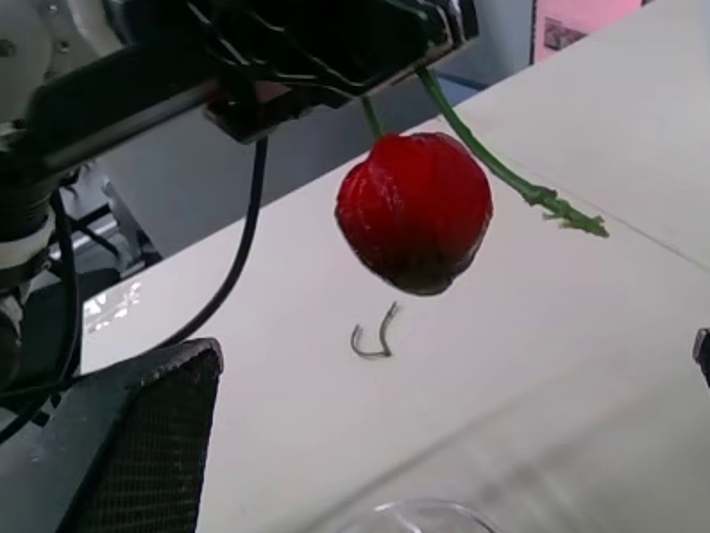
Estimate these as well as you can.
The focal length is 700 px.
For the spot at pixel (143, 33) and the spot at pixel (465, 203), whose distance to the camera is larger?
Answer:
The spot at pixel (143, 33)
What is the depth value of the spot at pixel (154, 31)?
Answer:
Roughly 14.6 centimetres
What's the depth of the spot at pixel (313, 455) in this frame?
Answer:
Roughly 38.6 centimetres
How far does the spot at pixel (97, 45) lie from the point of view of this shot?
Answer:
Roughly 16.1 centimetres
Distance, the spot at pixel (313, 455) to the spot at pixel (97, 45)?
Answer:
Roughly 27.5 centimetres
